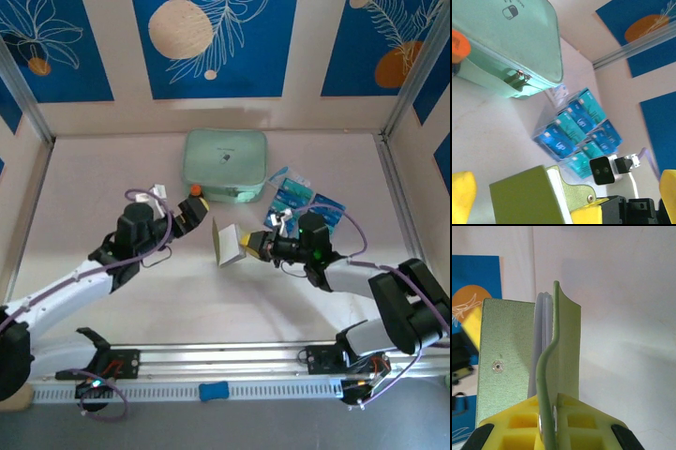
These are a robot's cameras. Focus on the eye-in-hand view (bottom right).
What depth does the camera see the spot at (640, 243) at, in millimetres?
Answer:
Roughly 187mm
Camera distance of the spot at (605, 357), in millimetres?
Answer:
Roughly 266mm
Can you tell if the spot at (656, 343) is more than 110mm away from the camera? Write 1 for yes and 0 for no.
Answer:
1
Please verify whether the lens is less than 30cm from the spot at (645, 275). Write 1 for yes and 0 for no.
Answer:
1
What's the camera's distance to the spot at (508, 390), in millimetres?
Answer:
Roughly 139mm
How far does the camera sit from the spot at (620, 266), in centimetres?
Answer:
Roughly 21.8cm
